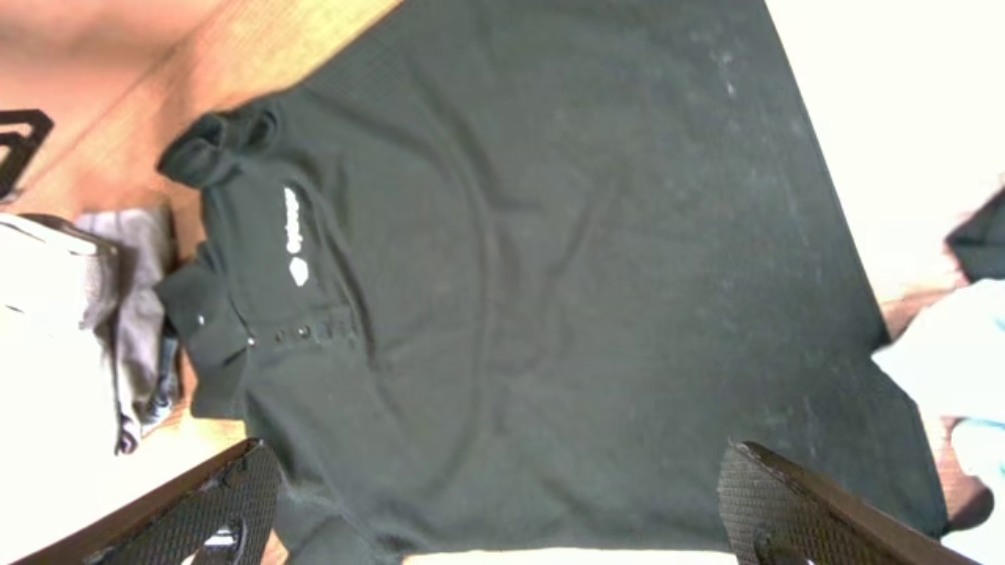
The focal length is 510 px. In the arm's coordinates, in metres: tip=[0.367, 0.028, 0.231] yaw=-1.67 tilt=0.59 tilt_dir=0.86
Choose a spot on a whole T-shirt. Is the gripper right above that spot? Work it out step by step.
Whole T-shirt: pixel (534, 269)
Spot straight below the gripper: (693, 304)
Offset right in the image ≈ -0.106 m
Offset up in the image ≈ 0.017 m
Image right, in the arm's axes = (cos(yaw), sin(yaw)) = (cos(-1.67), sin(-1.67)) = (-0.099, -0.995)
Image up, in the arm's axes = (-sin(yaw), cos(yaw)) = (0.995, -0.099)
Move = offset right · image right + offset up · image up = -0.106 · (-0.099, -0.995) + 0.017 · (0.995, -0.099) = (0.027, 0.104) m
Target = tip + move = (0.367, 0.028) + (0.027, 0.104) = (0.394, 0.132) m
Distance to move = √(0.027² + 0.104²) = 0.107 m
Lined up (within 0.02 m)? 0.107 ≥ 0.02, so no
